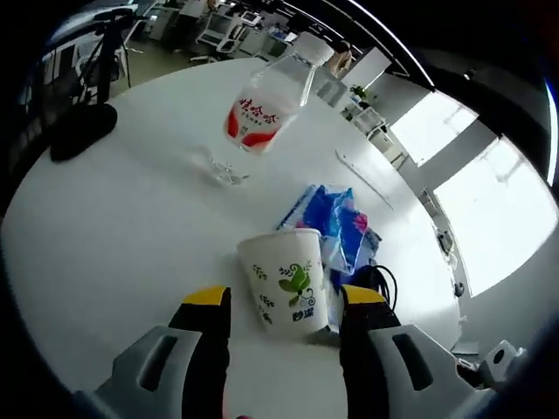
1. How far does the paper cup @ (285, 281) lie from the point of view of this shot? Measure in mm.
118mm
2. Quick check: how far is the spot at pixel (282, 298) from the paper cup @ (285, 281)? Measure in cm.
1.3cm
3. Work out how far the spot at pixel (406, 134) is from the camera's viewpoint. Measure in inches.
123.4in
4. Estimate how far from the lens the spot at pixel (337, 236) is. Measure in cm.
18.6cm
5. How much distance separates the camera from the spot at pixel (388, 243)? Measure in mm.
379mm
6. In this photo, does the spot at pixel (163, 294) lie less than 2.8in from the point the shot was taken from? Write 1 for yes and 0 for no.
0
